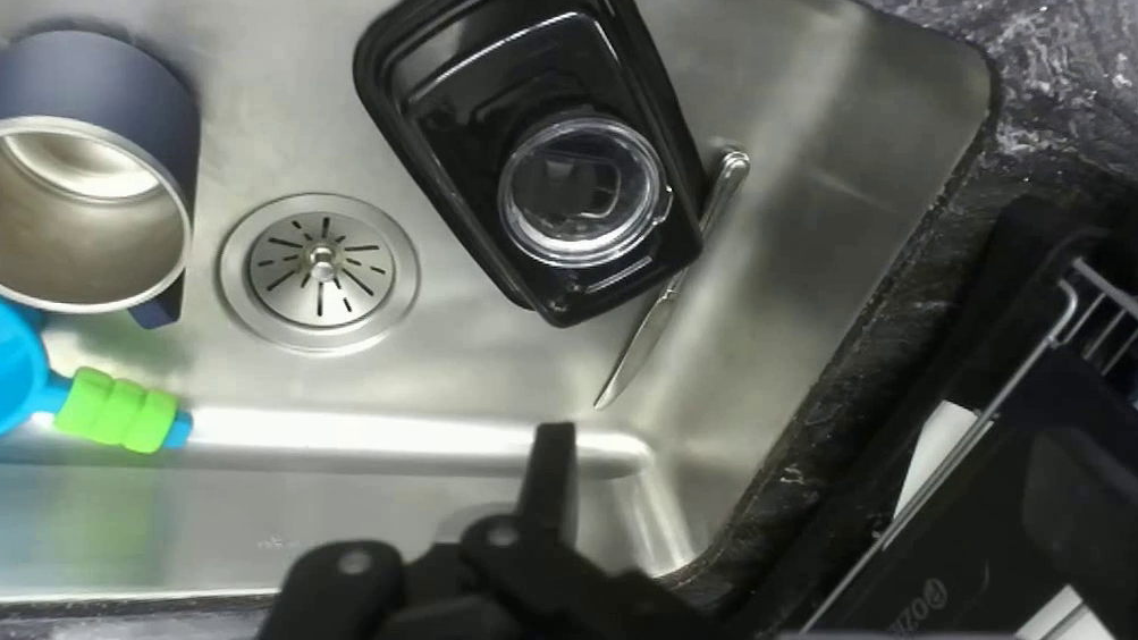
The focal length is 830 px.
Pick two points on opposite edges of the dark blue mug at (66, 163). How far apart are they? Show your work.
Actual size: about 12.4 cm
Edges: (45, 308), (86, 31)
Size in pixels = sqrt((86 - 45)^2 + (308 - 31)^2) = 280 px
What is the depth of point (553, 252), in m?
0.450
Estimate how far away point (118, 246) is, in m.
0.396
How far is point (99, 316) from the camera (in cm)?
46.9
